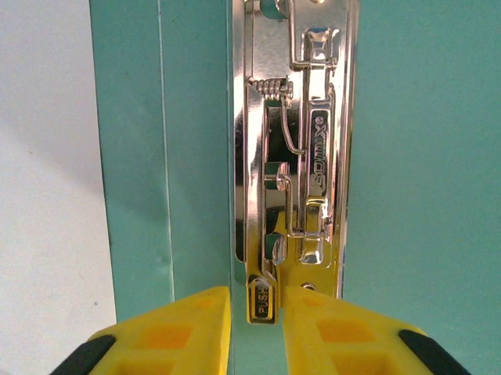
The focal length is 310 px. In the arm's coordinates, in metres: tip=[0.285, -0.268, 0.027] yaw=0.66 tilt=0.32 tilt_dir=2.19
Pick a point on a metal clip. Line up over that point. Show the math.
Metal clip: at (294, 44)
Where the gripper would land: (256, 301)
Gap right in the image ≈ 0.011 m
Gap up in the image ≈ 0.074 m
Image right, in the arm's axes = (cos(yaw), sin(yaw)) = (cos(0.66), sin(0.66)) = (0.790, 0.613)
Image up, in the arm's axes = (-sin(yaw), cos(yaw)) = (-0.613, 0.790)
Move = gap right · image right + gap up · image up = 0.011 · (0.790, 0.613) + 0.074 · (-0.613, 0.790) = (-0.037, 0.065) m
Goal = tip + move = (0.285, -0.268) + (-0.037, 0.065) = (0.248, -0.203) m
Length of the move = √((-0.037)² + 0.065²) = 0.075 m
Lined up to begin with (within 0.02 m)? 0.075 ≥ 0.02, so no
